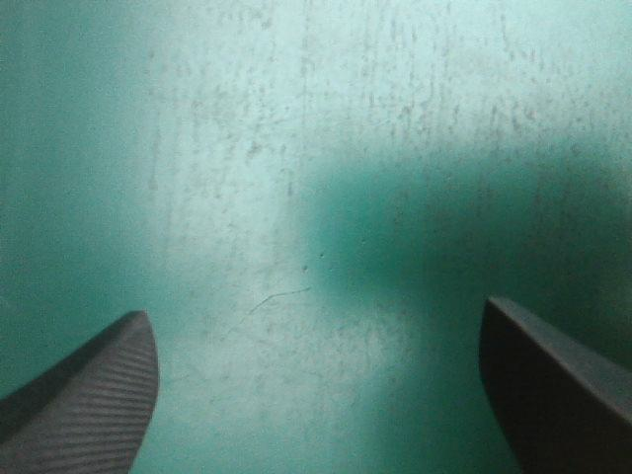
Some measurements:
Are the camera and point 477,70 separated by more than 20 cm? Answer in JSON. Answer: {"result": true}
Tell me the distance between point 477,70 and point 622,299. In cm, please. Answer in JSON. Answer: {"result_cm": 21.0}
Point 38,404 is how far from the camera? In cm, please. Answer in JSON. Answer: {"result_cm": 7.8}
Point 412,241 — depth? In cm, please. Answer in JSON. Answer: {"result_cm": 32.3}
